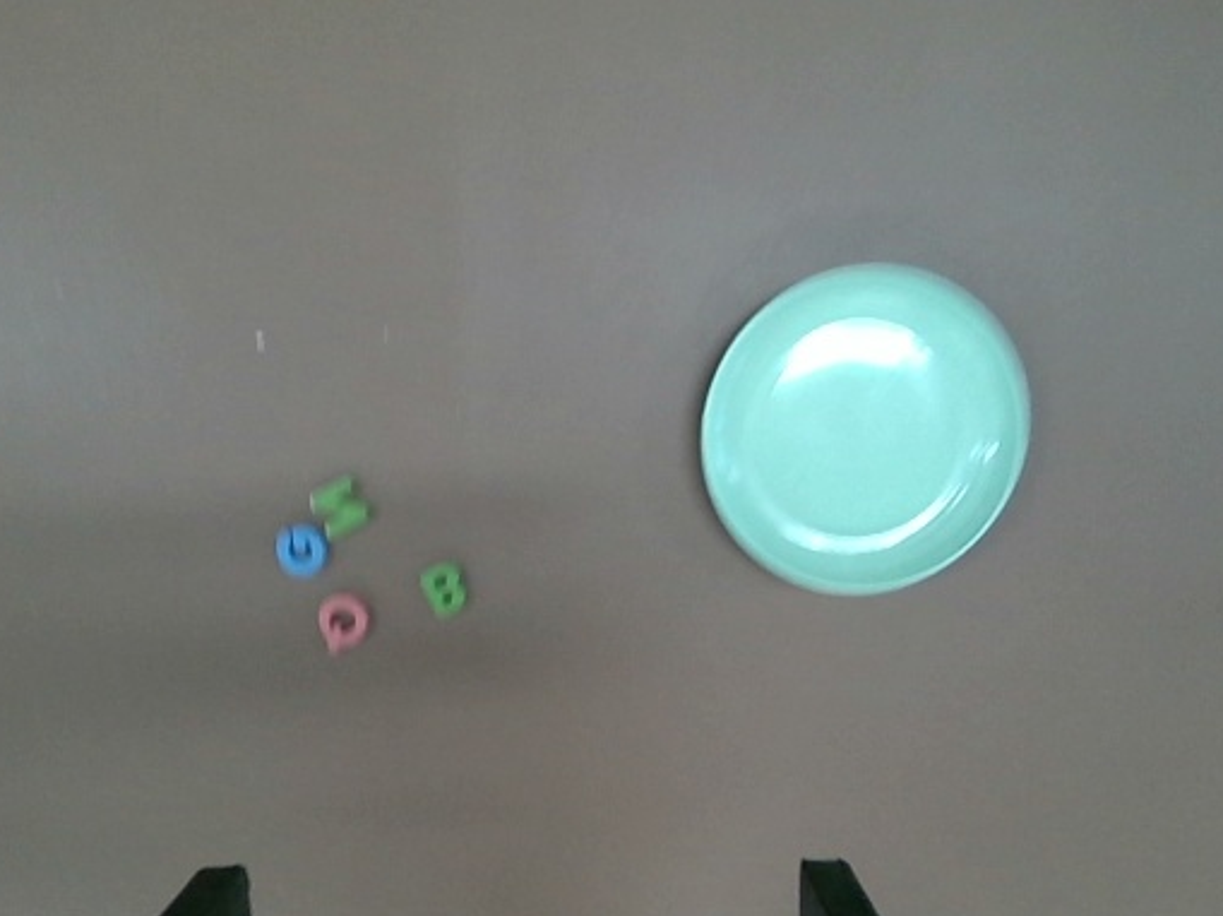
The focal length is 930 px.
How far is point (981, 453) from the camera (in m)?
0.586
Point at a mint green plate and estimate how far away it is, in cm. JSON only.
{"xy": [866, 405], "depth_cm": 58.8}
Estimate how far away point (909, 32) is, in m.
0.550
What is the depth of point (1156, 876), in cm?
64.0
